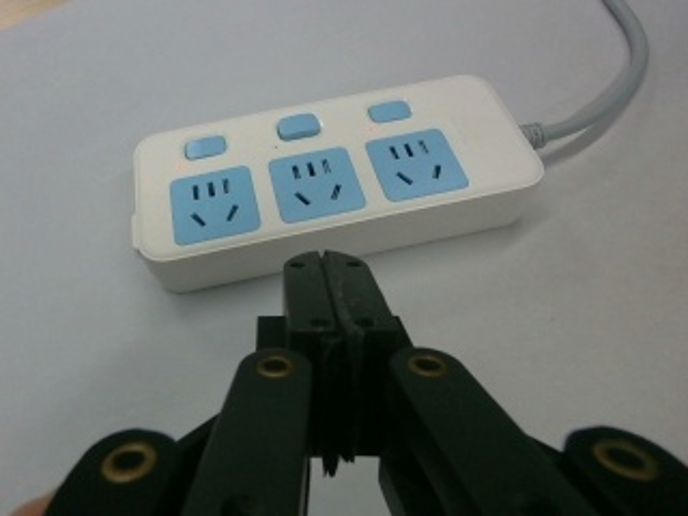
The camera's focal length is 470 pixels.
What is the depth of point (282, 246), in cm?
18.5
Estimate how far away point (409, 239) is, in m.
0.199
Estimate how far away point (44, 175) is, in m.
0.245
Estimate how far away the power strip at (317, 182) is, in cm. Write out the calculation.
Real size ~ 17.1 cm
Opposite edges: (131, 221), (525, 140)
Size in the image = sqrt((525 - 131)**2 + (221 - 140)**2) = 402 px
Depth = focal length * real size / size in the image = 470 * 17.1 / 402 = 20.0 cm
